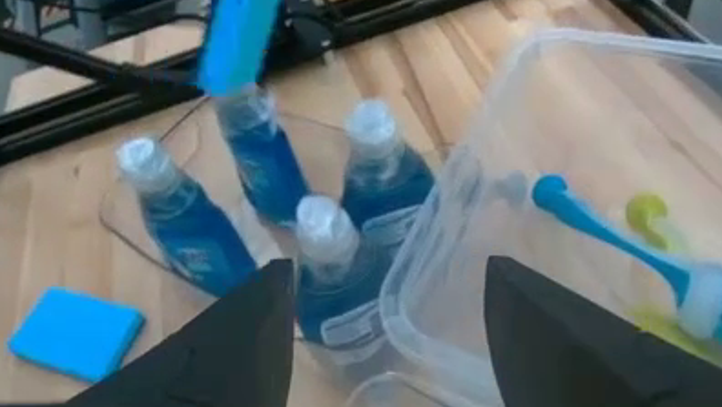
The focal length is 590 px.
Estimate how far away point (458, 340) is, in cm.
43.2
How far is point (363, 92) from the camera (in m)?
0.637
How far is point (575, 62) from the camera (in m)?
0.408
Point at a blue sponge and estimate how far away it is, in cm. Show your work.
Location: (73, 338)
Edges: (63, 371), (88, 297)
Span in pixels = sqrt((88 - 63)**2 + (371 - 297)**2) = 78 px
Actual span ~ 6.4 cm
Distance from the camera = focal length * actual span / span in pixels = 590 * 6.4 / 78 = 48.4 cm
